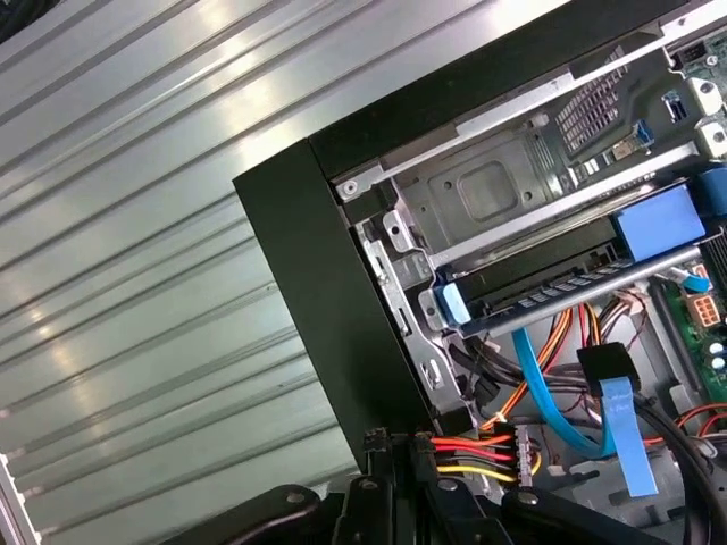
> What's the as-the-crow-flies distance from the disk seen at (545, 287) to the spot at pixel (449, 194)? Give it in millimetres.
162
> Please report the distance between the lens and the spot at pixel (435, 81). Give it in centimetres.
16.2
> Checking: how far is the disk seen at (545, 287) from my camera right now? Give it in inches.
7.1
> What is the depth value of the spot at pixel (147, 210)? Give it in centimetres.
38.1
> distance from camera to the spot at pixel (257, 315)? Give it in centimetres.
36.9
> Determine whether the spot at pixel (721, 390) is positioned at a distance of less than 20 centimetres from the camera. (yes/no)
no
